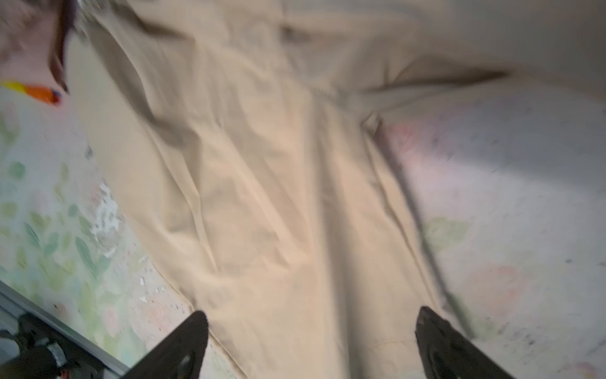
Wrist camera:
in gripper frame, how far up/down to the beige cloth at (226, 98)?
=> In the tool frame, the vertical correction needed to align with the beige cloth at (226, 98) is 7.3 centimeters up.
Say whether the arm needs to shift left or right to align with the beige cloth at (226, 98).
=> In this image, the beige cloth at (226, 98) sits on the gripper's left.
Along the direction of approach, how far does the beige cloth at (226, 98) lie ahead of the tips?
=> The gripper's remaining advance to be level with the beige cloth at (226, 98) is 19.0 centimeters.
